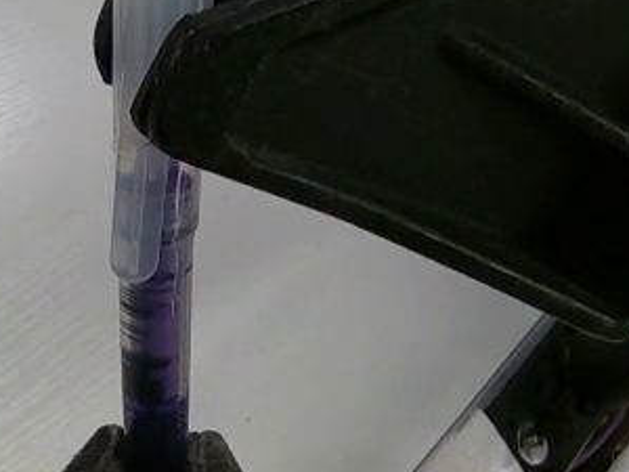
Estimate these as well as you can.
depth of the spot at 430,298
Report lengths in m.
About 0.539 m.
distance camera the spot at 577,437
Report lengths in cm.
About 58.1 cm.
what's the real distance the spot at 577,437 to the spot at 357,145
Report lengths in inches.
About 20.9 in.
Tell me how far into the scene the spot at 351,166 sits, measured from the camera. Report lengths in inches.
About 4.1 in.
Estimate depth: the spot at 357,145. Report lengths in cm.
About 10.2 cm.
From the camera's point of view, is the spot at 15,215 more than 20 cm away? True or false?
True.
